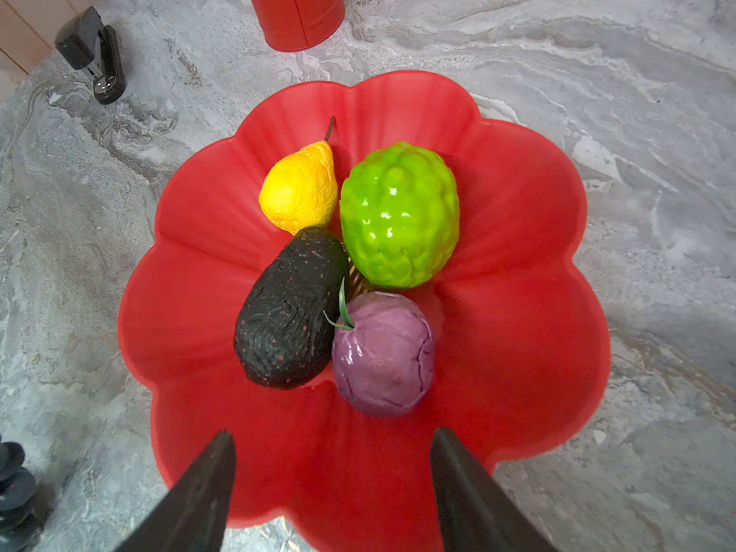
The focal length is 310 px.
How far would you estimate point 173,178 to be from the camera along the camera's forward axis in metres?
0.198

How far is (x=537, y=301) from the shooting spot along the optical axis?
0.519ft

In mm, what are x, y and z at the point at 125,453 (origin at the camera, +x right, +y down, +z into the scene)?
(-161, 111, 187)

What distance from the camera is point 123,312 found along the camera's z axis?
0.545ft

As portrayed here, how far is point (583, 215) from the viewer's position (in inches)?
6.12

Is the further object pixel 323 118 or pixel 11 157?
pixel 11 157

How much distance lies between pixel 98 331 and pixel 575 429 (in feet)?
1.005

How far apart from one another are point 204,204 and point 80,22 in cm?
32.2

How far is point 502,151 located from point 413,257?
0.264 ft

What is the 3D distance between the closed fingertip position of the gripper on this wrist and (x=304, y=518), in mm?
55

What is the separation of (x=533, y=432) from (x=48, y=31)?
78.1cm

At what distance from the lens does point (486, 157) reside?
7.38 inches

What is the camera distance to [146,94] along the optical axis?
0.321 m

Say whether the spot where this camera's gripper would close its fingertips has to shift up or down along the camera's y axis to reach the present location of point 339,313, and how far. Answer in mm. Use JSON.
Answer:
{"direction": "up", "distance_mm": 30}

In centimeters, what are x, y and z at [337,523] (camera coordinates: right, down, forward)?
(-1.3, 9.5, 12.8)

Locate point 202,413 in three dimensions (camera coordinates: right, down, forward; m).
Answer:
(-0.089, 0.068, 0.156)

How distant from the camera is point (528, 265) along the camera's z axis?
0.166 metres

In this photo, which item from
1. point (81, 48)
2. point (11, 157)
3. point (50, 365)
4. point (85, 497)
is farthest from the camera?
point (11, 157)

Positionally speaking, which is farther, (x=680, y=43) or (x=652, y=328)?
(x=680, y=43)

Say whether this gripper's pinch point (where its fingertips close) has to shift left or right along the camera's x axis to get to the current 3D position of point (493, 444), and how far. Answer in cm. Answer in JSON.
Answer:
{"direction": "right", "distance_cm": 6.2}

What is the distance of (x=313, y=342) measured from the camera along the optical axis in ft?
0.499

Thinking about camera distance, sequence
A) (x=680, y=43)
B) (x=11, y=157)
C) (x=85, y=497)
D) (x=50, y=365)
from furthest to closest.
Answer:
(x=11, y=157), (x=680, y=43), (x=50, y=365), (x=85, y=497)

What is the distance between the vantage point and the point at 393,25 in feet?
0.989

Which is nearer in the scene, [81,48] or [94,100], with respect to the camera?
[81,48]

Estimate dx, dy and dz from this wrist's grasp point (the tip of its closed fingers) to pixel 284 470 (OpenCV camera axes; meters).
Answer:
(-0.027, 0.038, 0.051)

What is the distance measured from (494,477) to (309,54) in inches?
14.02

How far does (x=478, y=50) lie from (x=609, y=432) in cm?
27.4
